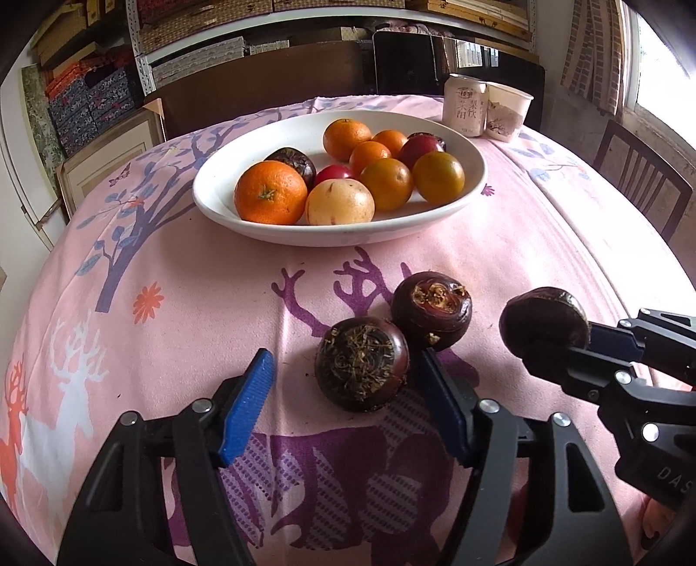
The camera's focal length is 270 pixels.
Has the paper cup at (508, 111) got more than 20 inches of space between it and the camera? Return JSON.
Answer:
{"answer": false}
what depth is the point at (429, 278) at
Give it in inches. Return JSON.
Answer:
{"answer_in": 5.1}
Which of the point at (381, 202) and the drink can at (465, 104) is the camera farther from? Return JSON.
Answer:
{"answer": "drink can at (465, 104)"}
Of the point at (406, 485) and the point at (550, 280), which has the smaller depth? Return JSON.
Answer:
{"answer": "point at (406, 485)"}
Need depth of the point at (433, 378) from the camera. Give it in inches. Return JSON.
Answer:
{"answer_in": 3.6}
Is the point at (424, 107) more remote from the camera than the point at (523, 268)? Return JSON.
Answer:
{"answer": true}
I need the actual distance from the paper cup at (508, 111) to the drink can at (465, 104), not the on-screen one. Give it in inches. Return JSON.
Answer:
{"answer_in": 2.6}
